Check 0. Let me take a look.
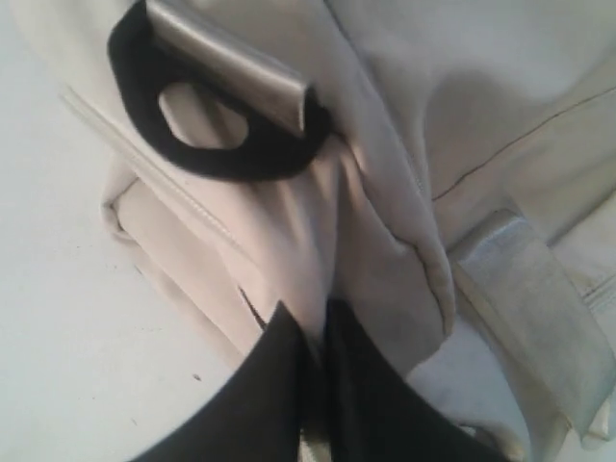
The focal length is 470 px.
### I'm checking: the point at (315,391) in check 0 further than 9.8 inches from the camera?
No

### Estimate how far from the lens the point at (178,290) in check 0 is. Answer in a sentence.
The image puts the point at (178,290) in check 0 at a depth of 11.1 inches.

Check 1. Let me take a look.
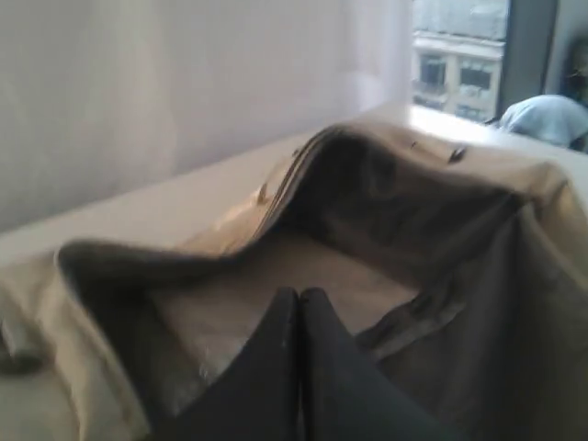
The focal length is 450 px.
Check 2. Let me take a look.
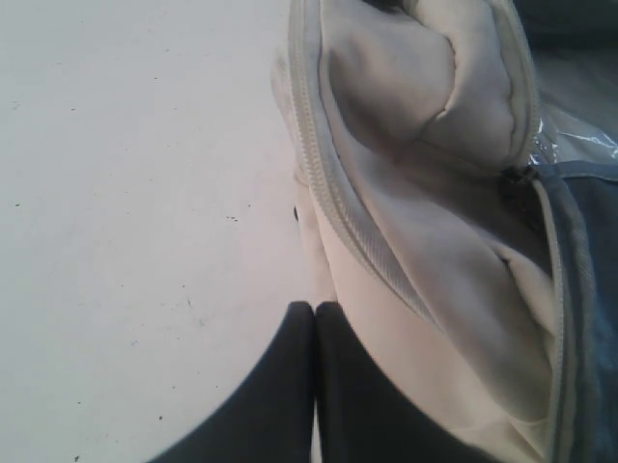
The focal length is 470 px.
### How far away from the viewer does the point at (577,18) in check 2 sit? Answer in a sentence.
The z-distance from the camera to the point at (577,18) in check 2 is 12.2 inches.

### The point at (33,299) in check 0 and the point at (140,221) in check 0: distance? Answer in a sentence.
The point at (33,299) in check 0 and the point at (140,221) in check 0 are 3.0 inches apart.

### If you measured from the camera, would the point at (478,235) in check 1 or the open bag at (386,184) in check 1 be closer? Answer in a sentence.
Of the point at (478,235) in check 1 and the open bag at (386,184) in check 1, the shallower in depth is the point at (478,235) in check 1.

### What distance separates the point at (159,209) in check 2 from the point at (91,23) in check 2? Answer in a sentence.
The 3D distance between the point at (159,209) in check 2 and the point at (91,23) in check 2 comes to 11.7 inches.

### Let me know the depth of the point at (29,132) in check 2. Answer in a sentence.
The point at (29,132) in check 2 is at a depth of 14.6 inches.

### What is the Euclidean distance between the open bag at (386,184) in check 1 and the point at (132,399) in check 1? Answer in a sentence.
Between the open bag at (386,184) in check 1 and the point at (132,399) in check 1, the distance is 11.5 inches.

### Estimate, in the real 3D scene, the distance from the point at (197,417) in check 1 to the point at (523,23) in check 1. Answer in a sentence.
distance from the point at (197,417) in check 1 to the point at (523,23) in check 1 is roughly 97.0 inches

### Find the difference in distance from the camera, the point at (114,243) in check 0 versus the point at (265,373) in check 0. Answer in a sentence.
The additional distance from the camera to the point at (114,243) in check 0, beyond the point at (265,373) in check 0, is 8.2 inches.

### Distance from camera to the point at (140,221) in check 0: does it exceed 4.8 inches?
Yes

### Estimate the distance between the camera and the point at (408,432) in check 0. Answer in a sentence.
The depth at the point at (408,432) in check 0 is 2.6 inches.

